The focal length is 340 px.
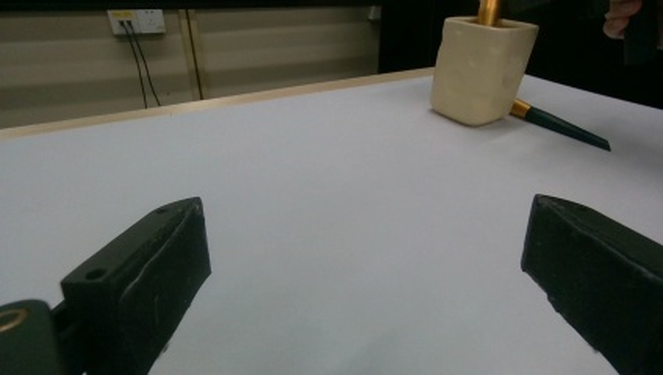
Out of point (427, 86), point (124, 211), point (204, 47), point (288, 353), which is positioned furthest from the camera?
point (204, 47)

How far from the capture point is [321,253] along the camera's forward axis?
8.51 inches

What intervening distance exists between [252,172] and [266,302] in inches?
5.41

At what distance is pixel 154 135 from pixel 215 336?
0.829 feet

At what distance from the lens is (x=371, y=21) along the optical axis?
5.792ft

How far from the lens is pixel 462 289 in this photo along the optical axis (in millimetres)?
196

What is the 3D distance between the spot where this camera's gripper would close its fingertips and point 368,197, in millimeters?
159

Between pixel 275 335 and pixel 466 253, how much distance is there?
13.1 centimetres

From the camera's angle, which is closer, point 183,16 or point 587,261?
point 587,261

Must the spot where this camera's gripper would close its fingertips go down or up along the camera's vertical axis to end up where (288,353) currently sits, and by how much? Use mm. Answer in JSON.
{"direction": "down", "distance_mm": 73}

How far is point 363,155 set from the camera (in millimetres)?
328

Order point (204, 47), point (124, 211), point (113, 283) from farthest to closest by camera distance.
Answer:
point (204, 47) → point (124, 211) → point (113, 283)

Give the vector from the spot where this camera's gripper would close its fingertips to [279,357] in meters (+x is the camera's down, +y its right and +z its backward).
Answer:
(0.073, -0.035, -0.046)

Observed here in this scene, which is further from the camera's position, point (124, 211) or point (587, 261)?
point (124, 211)

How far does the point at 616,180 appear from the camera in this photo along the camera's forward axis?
30.8cm

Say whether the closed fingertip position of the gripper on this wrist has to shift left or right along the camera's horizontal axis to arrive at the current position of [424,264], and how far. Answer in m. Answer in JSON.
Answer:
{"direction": "right", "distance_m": 0.048}

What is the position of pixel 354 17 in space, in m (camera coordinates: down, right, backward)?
(-0.851, 0.120, -1.696)

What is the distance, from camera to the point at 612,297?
66 millimetres

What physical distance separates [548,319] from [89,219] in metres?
0.293

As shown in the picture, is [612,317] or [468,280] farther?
[468,280]

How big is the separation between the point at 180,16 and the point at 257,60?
357 millimetres

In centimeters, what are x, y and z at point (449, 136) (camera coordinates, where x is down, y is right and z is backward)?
(-5.6, 13.1, -37.3)

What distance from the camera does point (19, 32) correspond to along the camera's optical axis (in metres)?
1.044

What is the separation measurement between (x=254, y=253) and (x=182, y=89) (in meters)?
1.396

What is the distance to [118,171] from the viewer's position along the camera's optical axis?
0.286 meters

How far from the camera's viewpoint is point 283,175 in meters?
0.291

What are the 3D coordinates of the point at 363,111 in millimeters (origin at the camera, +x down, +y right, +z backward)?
(-95, 42, -427)
